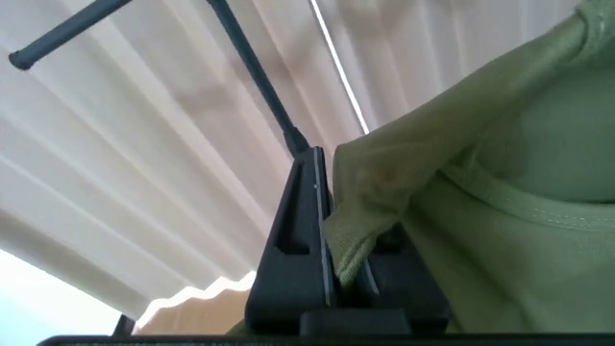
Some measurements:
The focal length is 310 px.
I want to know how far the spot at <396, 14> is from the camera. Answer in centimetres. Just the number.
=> 58.1
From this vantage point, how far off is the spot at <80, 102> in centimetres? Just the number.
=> 69.7
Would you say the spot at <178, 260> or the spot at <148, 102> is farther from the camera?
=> spot at <178, 260>
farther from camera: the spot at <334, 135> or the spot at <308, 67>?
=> spot at <334, 135>
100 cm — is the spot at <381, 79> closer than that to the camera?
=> yes
